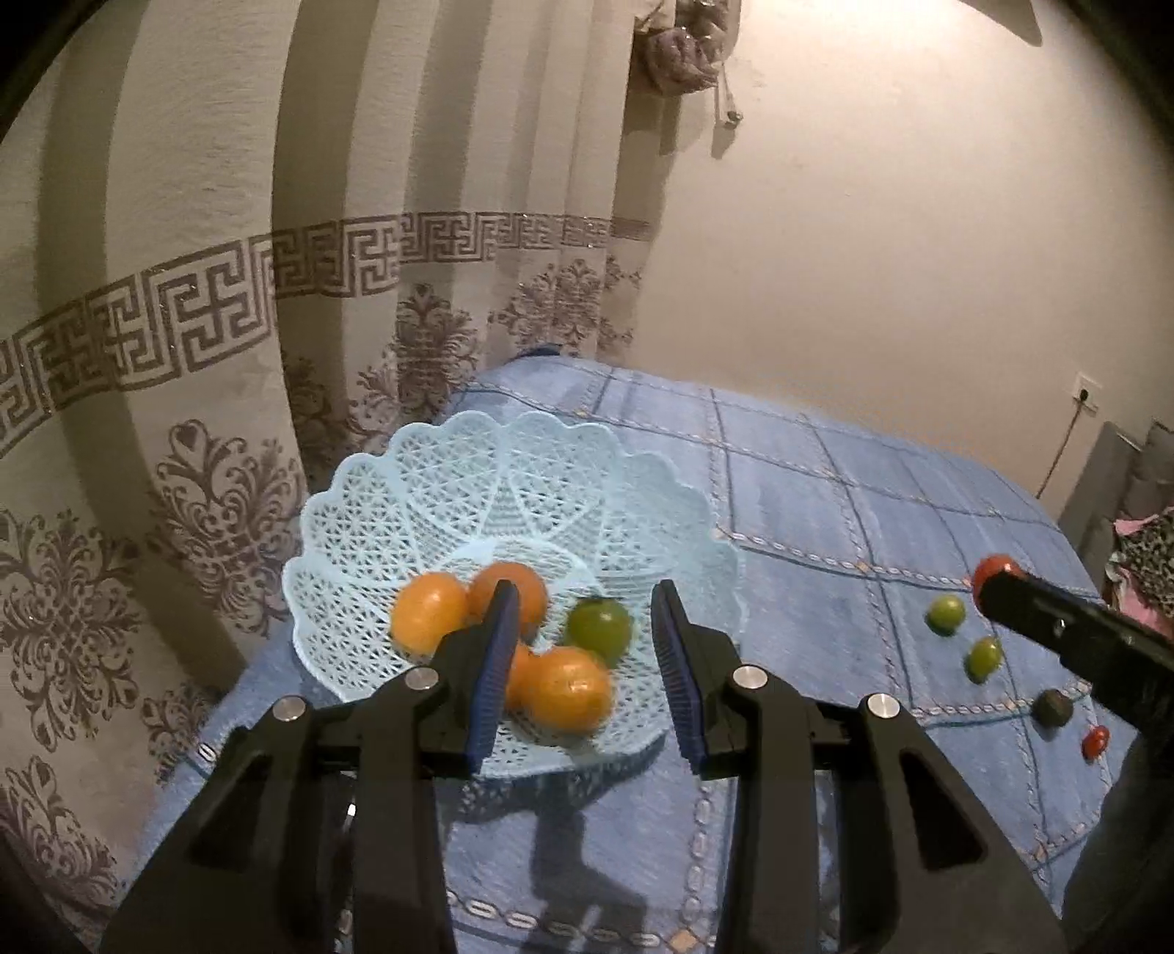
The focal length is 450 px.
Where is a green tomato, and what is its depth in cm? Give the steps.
Pixel: (596, 624)
Edge pixels: (572, 610), (629, 643)
Size in pixels = sqrt((629 - 572)^2 + (643 - 610)^2) = 66 px
True size ≈ 3.1 cm
Depth = focal length * true size / size in pixels = 450 * 3.1 / 66 = 21.1 cm
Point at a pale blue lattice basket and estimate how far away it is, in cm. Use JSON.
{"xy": [470, 492], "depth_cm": 27.9}
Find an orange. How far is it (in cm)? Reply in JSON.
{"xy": [430, 607], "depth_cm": 19.2}
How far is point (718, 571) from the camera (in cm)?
21.5
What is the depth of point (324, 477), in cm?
30.8
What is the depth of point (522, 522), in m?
0.283
